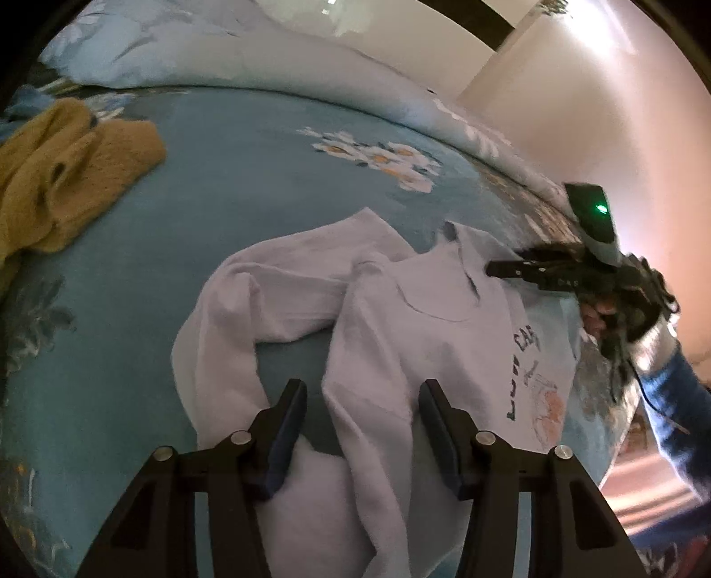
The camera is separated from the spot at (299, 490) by 79 mm.
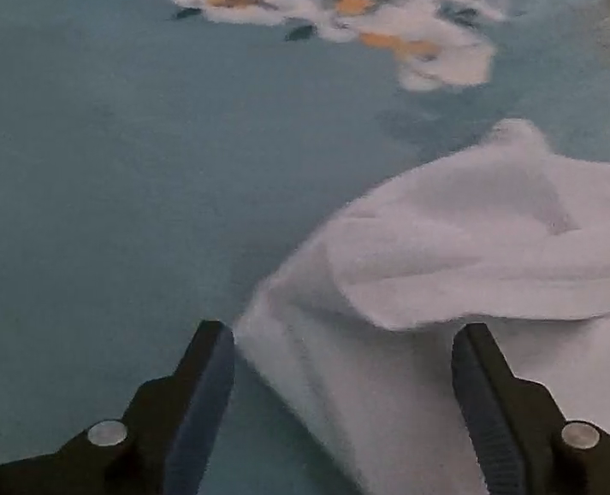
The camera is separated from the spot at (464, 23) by 263 mm.
